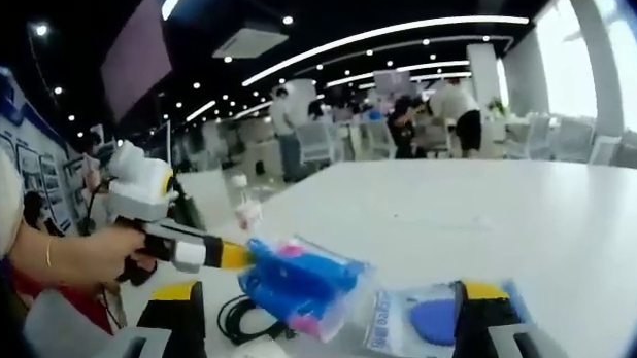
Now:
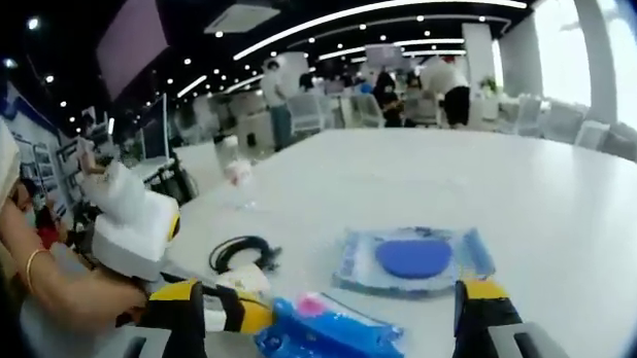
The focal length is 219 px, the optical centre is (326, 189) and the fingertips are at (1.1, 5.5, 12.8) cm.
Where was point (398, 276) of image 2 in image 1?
[435, 343]
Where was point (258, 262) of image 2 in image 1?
[273, 329]
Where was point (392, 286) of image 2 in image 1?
[428, 356]
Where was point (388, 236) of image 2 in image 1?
[421, 295]
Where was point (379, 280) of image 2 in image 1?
[415, 349]
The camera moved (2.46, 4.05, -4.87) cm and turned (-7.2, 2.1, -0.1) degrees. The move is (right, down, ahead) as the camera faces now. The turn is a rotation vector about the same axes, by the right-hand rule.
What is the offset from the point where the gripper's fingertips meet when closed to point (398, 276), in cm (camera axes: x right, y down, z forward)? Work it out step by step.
In image 1: (435, 343)
Lens distortion: too large to triangulate
Estimated depth ≈ 25.2 cm
Right of the camera ≈ 9.2 cm
Down from the camera ≈ 11.0 cm
From the fingertips = (right, down, depth) - fingertips = (9.2, 11.0, 25.2) - (1.1, 5.5, 12.8) = (8.1, 5.5, 12.4) cm
Would closing now pinch that exact spot? no
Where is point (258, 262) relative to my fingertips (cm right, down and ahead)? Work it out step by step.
In image 1: (273, 329)
Lens distortion: too large to triangulate
Estimated depth ≈ 30.8 cm
Right of the camera ≈ -10.3 cm
Down from the camera ≈ 11.2 cm
From the fingertips = (right, down, depth) - fingertips = (-10.3, 11.2, 30.8) - (1.1, 5.5, 12.8) = (-11.4, 5.7, 18.0) cm
Would closing now pinch that exact spot? no
